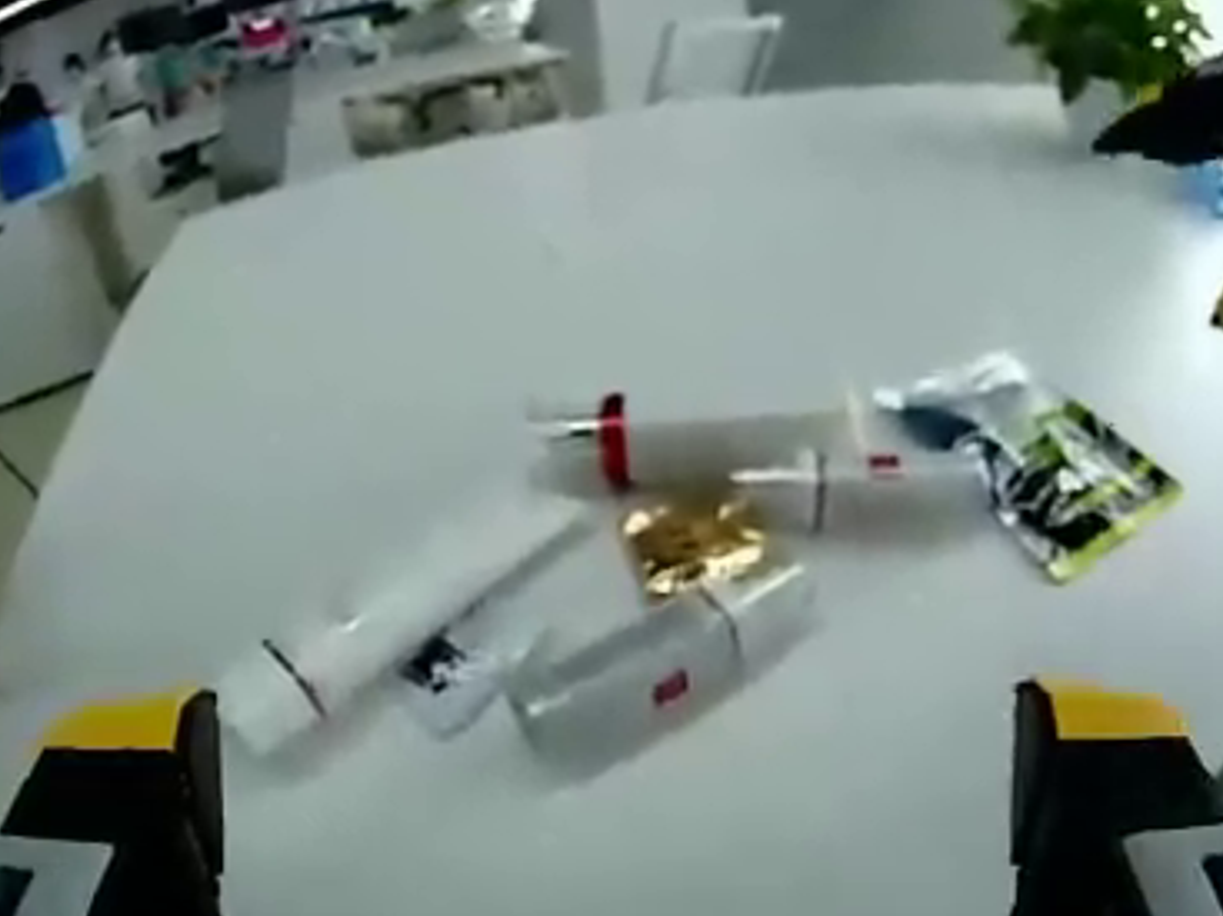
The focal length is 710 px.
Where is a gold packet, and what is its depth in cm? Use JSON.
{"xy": [681, 541], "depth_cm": 31.3}
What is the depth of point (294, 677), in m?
0.233
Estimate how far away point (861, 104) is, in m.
1.114
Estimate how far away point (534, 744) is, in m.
0.230
